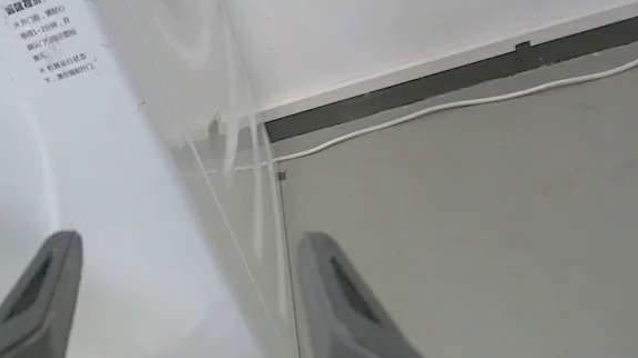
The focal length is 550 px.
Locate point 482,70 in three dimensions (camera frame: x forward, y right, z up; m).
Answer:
(0.909, 0.233, 0.161)

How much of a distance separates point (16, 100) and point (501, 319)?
0.534m

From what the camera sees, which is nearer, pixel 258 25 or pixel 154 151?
pixel 154 151

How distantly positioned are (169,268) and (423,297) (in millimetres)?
379

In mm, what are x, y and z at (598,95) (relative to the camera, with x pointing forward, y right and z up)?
(866, 370, 113)

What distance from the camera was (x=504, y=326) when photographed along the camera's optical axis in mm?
626

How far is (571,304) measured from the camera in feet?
2.072

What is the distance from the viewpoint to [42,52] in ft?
0.864

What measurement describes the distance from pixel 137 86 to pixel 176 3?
184mm

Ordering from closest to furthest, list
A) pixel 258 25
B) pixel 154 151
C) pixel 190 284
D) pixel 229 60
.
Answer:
1. pixel 154 151
2. pixel 190 284
3. pixel 229 60
4. pixel 258 25

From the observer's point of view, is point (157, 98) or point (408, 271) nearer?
point (157, 98)

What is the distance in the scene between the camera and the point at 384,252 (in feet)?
2.395

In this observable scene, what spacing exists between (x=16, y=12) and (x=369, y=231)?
1.889 feet

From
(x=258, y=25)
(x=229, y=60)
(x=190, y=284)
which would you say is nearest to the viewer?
(x=190, y=284)

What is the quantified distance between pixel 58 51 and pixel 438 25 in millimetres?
687

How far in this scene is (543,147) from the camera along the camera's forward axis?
2.666 ft

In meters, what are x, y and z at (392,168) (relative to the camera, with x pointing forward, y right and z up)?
(0.848, 0.100, 0.016)

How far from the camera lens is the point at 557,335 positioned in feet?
1.993

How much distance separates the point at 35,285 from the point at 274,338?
42.3 centimetres

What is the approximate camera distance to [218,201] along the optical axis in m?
0.411

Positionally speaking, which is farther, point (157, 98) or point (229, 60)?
point (229, 60)

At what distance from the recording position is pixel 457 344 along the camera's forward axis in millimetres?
617

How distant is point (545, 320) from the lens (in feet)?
2.041
